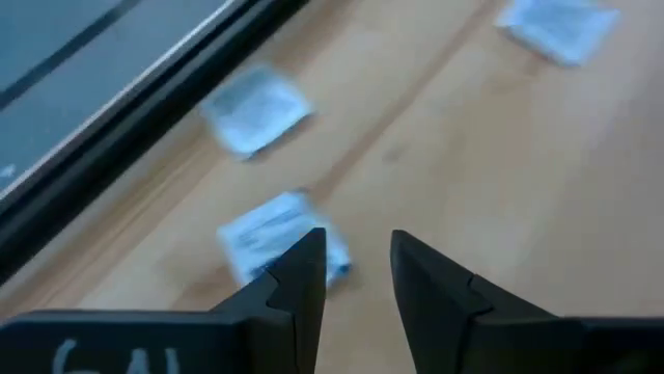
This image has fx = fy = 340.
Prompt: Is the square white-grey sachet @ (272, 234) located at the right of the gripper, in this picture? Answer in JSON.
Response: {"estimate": false}

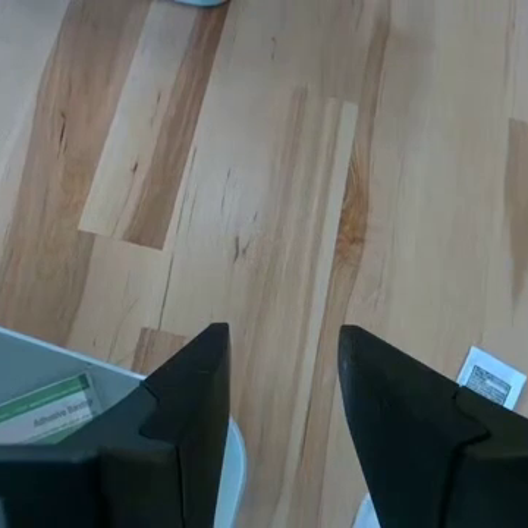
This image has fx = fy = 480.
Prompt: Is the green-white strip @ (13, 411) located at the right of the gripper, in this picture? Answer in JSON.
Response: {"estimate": false}

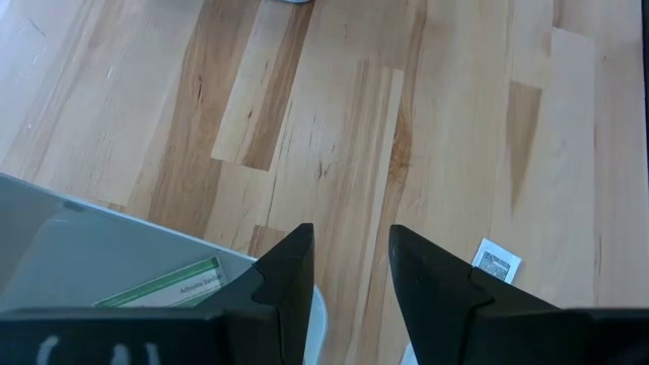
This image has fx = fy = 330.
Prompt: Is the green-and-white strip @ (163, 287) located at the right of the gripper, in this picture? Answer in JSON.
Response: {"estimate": false}

